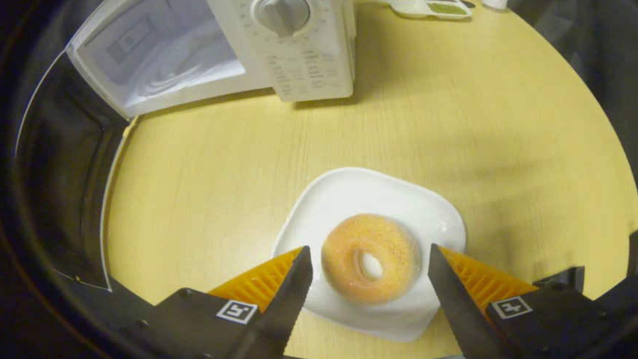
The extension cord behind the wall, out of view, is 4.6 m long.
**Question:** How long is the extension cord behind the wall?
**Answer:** The extension cord is 4.6 m long.

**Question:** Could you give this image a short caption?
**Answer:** Gripper reaching for breakfast by a microwave

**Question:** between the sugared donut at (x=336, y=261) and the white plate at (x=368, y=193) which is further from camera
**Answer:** the white plate

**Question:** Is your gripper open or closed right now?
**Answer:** It's open.

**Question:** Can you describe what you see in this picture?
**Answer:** A ring-shaped donut sits on a white plate between two gripper fingers, on a pale wooden table with an open white microwave behind it.

